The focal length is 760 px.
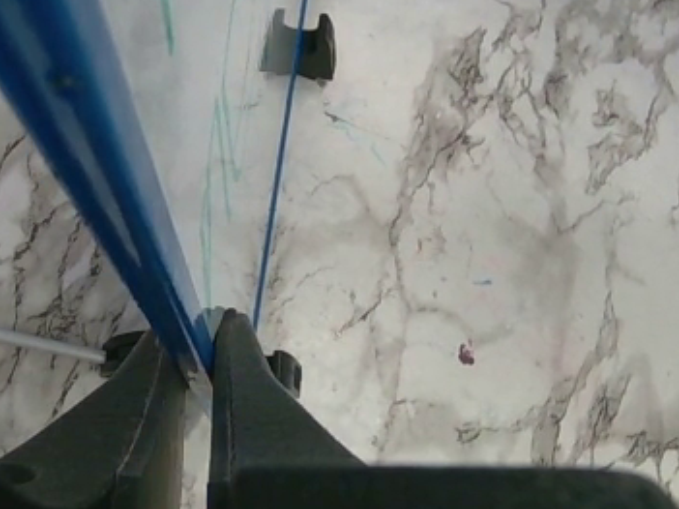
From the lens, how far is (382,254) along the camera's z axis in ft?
1.10

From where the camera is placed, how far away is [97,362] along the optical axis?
0.27m

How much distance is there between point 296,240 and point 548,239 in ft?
0.45

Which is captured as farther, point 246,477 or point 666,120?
point 666,120

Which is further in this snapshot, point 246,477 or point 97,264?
point 97,264

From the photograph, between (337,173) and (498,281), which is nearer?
(337,173)

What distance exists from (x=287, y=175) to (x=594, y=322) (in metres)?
0.17

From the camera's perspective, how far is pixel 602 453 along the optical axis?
1.211 ft

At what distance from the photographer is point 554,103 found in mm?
410

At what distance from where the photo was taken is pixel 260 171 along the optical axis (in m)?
0.31

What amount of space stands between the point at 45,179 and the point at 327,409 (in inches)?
5.60

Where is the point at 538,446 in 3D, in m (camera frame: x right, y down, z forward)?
(0.087, 0.085, 0.353)

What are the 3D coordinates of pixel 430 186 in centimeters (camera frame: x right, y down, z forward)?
(4.1, -3.1, 35.7)

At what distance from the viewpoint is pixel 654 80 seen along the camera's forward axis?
45.3 centimetres

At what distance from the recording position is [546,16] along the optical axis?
1.386ft

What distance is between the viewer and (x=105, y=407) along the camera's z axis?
0.304 ft

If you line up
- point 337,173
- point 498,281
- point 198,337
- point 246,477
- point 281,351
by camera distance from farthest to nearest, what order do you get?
point 498,281
point 337,173
point 281,351
point 198,337
point 246,477

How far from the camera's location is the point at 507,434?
1.135 feet

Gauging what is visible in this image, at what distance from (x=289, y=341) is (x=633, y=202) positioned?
8.55 inches

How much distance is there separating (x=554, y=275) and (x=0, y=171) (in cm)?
25.8

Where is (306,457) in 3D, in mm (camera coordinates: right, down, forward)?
(-4, 21, 79)

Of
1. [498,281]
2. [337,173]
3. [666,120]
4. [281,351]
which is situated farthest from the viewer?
[666,120]

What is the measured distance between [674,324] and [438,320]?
14.5 centimetres
